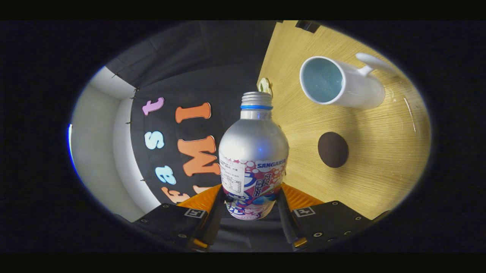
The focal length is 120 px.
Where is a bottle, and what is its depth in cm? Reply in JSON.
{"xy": [253, 144], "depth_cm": 9.3}
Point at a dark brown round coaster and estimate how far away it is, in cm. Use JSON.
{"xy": [331, 144], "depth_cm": 18.6}
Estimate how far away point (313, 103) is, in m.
0.22
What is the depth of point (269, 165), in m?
0.10
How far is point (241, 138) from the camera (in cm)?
9.6
